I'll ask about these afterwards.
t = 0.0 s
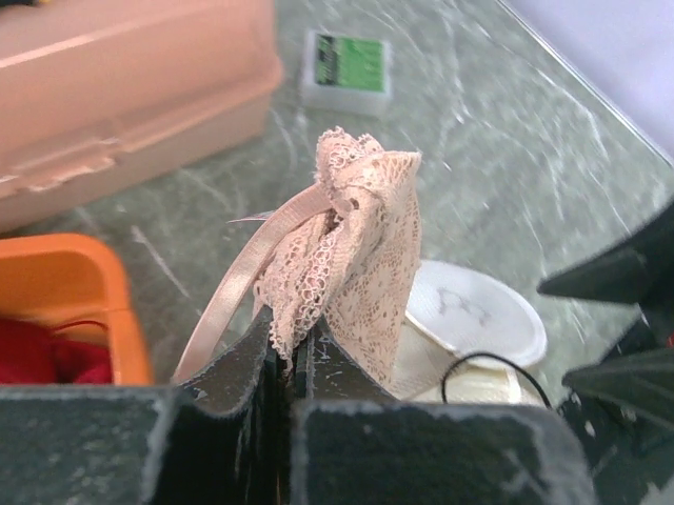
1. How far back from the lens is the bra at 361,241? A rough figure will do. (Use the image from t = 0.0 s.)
Approx. 118 mm.
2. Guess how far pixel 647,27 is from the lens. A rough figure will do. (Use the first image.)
Approx. 598 mm.
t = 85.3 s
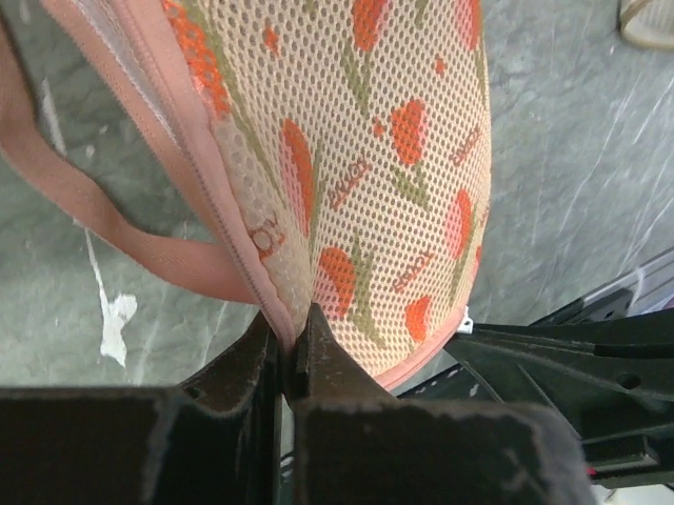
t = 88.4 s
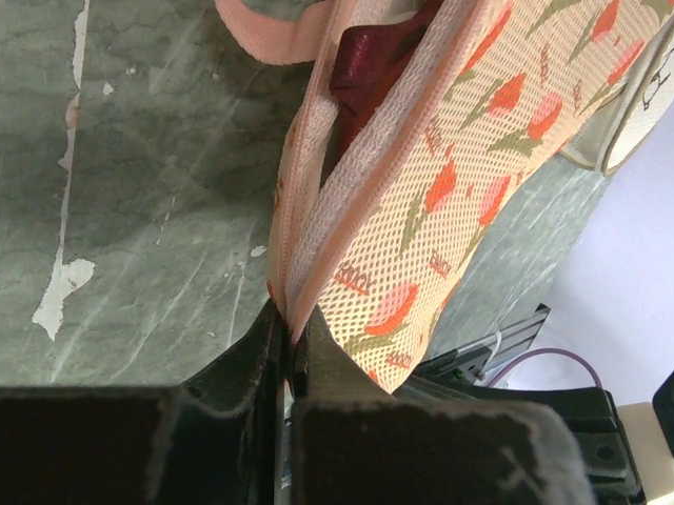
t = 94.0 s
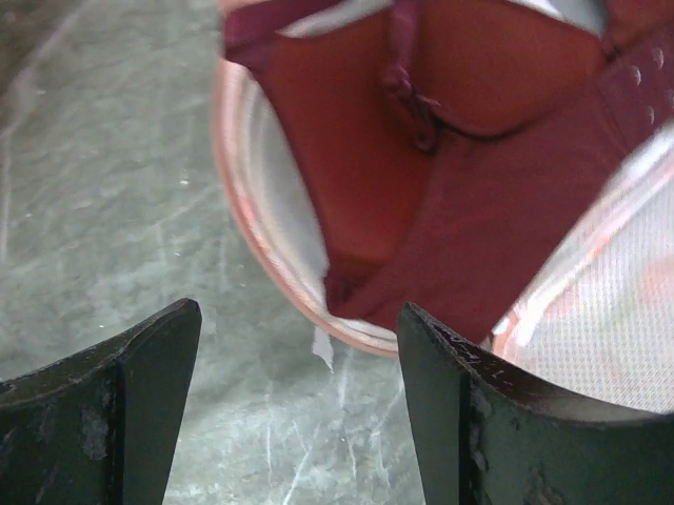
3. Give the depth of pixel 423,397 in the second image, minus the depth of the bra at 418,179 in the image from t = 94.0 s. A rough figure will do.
148 mm.
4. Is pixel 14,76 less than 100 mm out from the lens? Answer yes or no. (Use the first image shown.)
No.
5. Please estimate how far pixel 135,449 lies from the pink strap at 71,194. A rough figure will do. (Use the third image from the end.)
Approx. 152 mm.
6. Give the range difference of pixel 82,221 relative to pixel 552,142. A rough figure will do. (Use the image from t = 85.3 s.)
Approx. -152 mm.
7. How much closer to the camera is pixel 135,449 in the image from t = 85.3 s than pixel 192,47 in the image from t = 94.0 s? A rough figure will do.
176 mm.
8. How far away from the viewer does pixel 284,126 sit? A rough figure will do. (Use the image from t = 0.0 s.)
Approx. 543 mm.
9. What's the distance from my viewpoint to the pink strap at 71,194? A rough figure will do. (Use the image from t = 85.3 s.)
Approx. 156 mm.
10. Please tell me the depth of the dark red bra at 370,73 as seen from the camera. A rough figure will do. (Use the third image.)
Approx. 120 mm.
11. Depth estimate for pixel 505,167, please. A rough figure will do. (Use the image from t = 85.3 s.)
Approx. 293 mm.
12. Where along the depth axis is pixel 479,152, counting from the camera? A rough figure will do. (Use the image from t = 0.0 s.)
Approx. 581 mm.
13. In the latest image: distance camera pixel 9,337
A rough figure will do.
Approx. 209 mm.
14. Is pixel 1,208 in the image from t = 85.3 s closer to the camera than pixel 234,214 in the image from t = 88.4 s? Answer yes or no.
Yes.
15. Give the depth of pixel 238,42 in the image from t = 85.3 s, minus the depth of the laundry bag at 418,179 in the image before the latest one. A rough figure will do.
-53 mm.
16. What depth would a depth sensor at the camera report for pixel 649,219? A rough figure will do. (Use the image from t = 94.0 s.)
Approx. 232 mm.
